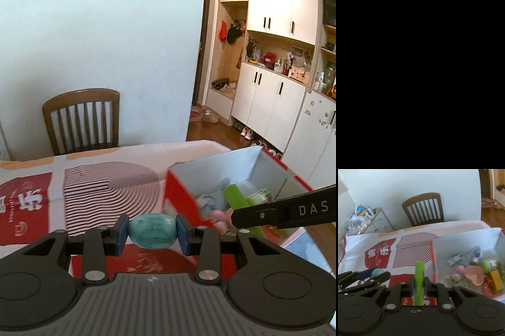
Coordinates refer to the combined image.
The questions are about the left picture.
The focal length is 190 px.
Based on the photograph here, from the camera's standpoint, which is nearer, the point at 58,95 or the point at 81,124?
the point at 58,95

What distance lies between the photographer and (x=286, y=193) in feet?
1.34

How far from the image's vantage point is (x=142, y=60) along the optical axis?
3.339 feet

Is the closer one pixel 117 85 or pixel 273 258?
pixel 273 258

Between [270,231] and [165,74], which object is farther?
[165,74]

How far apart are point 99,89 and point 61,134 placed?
0.35 metres

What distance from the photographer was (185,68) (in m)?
1.16

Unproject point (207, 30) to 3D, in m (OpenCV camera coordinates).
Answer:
(0.671, -2.140, 2.419)

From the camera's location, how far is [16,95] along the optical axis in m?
0.80

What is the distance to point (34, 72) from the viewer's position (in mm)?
782

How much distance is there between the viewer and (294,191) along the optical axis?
38.7cm

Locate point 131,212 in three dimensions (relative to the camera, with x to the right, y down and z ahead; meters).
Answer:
(-0.074, 0.090, 0.385)

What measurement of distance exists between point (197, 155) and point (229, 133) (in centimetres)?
218.2

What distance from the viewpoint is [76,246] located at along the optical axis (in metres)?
0.09

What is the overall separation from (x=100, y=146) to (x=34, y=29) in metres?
0.85

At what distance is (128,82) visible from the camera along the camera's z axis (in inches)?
41.98

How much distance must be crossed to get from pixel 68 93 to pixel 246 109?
2140 millimetres
